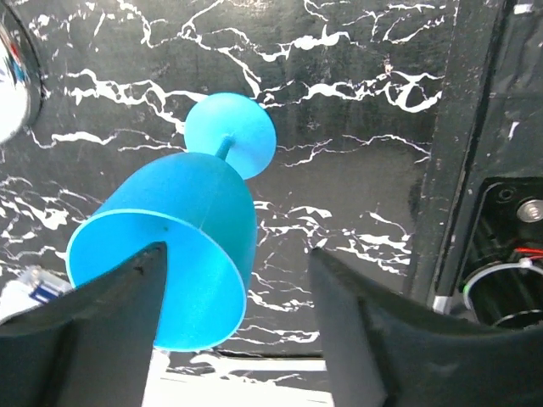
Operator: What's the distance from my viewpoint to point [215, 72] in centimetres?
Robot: Roughly 26.6cm
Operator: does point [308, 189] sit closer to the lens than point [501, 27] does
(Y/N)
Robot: N
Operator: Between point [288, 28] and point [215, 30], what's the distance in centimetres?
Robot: Roughly 5.0cm
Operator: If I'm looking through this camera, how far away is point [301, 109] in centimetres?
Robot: Roughly 27.4cm
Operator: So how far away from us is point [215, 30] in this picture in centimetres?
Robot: Roughly 25.1cm
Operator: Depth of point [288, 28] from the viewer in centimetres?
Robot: Roughly 24.5cm
